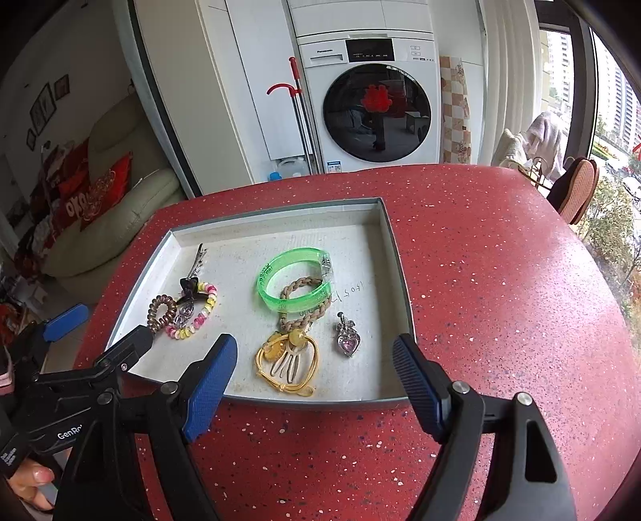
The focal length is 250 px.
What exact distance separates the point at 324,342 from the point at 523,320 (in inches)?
7.46

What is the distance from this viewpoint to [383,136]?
0.998 m

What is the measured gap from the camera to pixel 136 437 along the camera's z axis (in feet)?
0.501

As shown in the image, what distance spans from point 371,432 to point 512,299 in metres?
0.180

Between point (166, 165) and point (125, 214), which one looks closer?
point (125, 214)

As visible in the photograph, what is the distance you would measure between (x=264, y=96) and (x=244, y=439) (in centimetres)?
123.5

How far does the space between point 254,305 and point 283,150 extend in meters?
1.127

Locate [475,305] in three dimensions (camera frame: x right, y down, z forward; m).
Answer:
(0.149, 0.029, 0.190)

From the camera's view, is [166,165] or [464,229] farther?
[166,165]

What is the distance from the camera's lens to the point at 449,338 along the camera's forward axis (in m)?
0.177

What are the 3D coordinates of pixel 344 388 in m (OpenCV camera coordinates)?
(0.023, 0.085, 0.167)

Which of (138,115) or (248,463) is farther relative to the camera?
(138,115)

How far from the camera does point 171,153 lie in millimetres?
848

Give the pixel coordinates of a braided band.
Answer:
[294,325]

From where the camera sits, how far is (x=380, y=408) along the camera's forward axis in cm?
14.9

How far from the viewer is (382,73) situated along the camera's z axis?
763 millimetres

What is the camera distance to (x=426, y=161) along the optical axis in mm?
1057

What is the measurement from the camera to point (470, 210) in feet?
0.902
